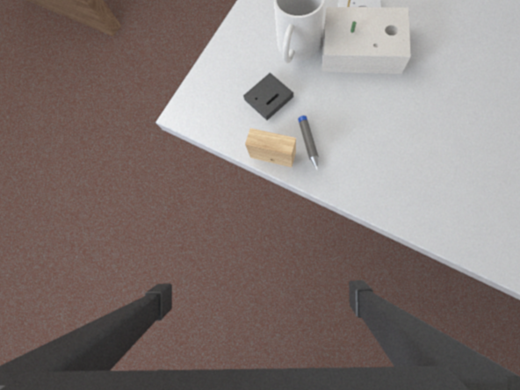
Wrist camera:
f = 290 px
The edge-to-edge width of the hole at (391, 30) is 2.1 cm.
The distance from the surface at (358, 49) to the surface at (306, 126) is 14.6 cm.
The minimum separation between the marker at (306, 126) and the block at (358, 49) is 9.4 cm.
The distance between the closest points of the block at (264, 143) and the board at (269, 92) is 4.3 cm.
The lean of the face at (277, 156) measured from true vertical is 0 degrees.
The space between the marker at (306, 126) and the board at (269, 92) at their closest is 3.7 cm.
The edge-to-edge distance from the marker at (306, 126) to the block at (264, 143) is 1.6 cm.
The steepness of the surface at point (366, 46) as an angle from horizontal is 0 degrees.
